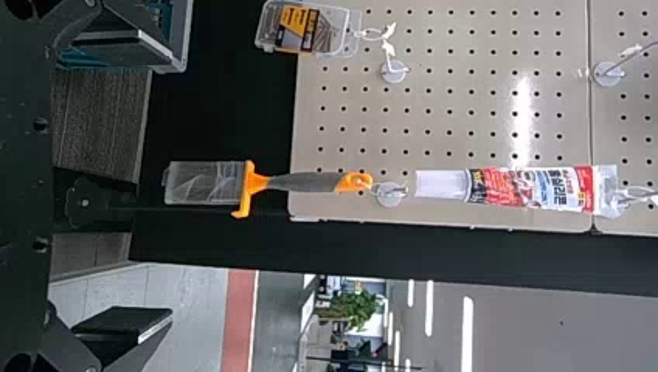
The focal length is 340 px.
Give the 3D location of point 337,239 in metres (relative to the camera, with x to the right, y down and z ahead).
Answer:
(0.005, 0.078, 0.480)

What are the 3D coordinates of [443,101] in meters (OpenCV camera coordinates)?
(0.149, -0.114, 0.460)

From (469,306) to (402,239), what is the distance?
2.597m

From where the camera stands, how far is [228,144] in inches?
19.97

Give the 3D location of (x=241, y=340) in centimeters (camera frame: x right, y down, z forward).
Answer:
(-58.7, 98.7, 211.9)

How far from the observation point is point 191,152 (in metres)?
0.515

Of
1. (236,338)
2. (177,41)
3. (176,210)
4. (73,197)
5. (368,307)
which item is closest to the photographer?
(177,41)

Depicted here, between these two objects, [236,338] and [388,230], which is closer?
[388,230]

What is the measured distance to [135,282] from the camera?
1297 millimetres

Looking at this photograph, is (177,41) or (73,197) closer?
(177,41)

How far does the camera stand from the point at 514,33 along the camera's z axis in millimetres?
466

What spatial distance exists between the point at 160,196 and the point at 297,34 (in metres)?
0.322

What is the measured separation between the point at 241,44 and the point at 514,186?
1.421 ft

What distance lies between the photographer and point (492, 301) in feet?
8.764

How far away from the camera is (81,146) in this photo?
0.460 meters

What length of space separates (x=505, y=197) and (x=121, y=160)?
544mm

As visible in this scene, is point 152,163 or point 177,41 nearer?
point 177,41

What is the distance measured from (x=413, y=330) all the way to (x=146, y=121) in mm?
2741

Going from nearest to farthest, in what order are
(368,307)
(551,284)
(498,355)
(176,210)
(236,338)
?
(551,284) < (176,210) < (236,338) < (498,355) < (368,307)

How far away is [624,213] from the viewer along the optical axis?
1.406 feet

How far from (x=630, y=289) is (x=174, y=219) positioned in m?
0.641

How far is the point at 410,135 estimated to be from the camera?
0.459 meters

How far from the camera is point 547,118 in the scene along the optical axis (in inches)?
17.64
